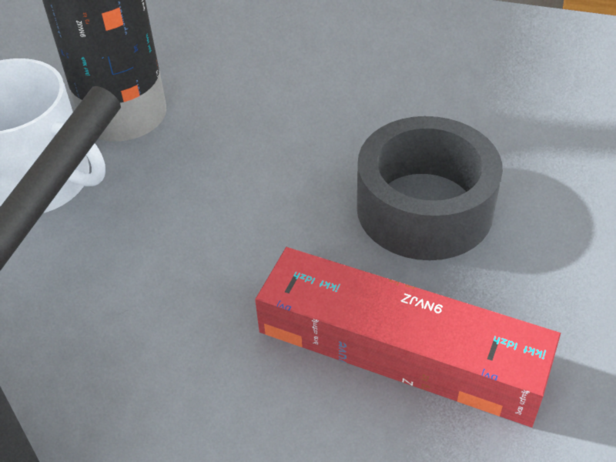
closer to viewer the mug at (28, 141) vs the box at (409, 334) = The box.
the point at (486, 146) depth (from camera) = 0.613 metres.
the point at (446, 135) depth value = 0.629 metres.
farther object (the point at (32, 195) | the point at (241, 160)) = The point at (241, 160).
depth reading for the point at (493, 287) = 0.586 metres.
